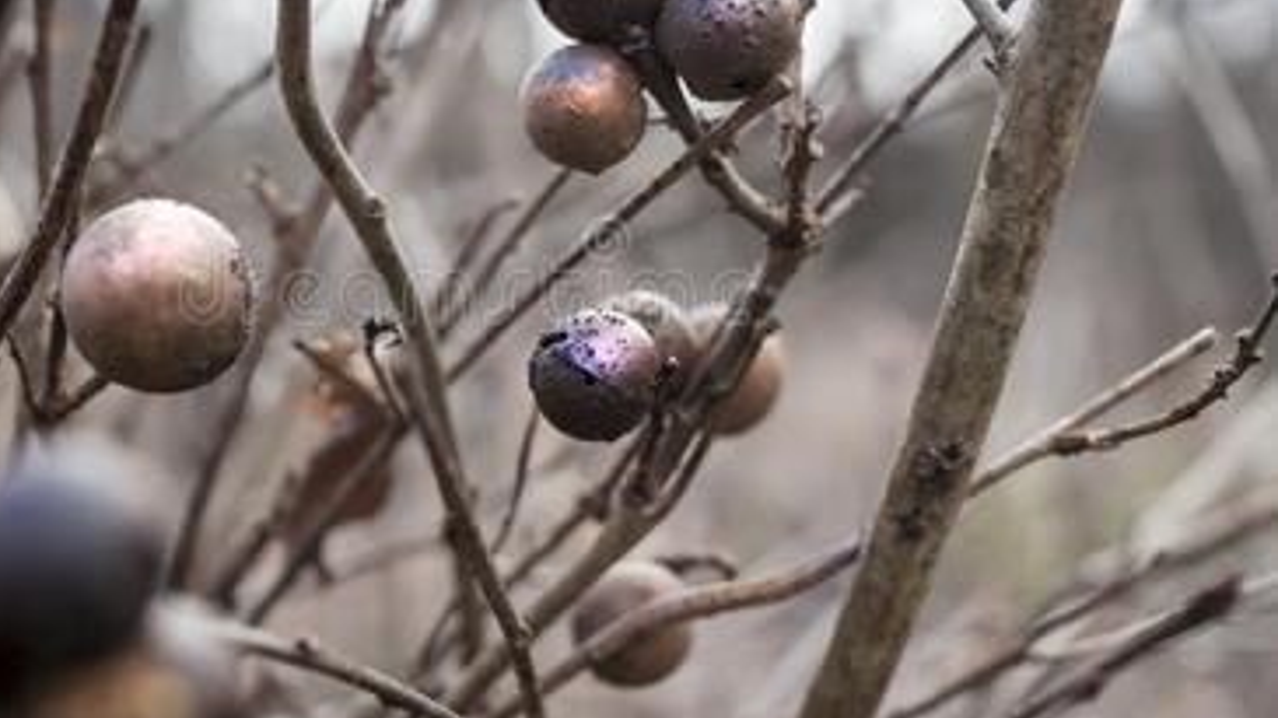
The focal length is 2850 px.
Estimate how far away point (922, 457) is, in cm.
34.4
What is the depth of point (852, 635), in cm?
35.4
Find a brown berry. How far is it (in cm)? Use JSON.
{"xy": [155, 295], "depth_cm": 29.8}
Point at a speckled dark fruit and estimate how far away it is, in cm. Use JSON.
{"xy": [57, 562], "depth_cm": 22.9}
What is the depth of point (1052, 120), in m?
0.333
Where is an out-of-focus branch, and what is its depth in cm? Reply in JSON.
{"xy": [365, 684], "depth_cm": 31.4}
